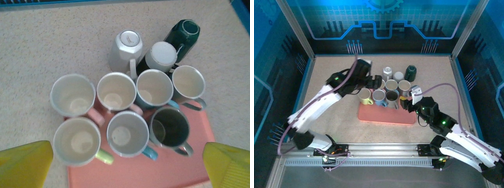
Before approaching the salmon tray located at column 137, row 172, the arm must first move 2.4 centimeters to the right and 25.7 centimeters down.
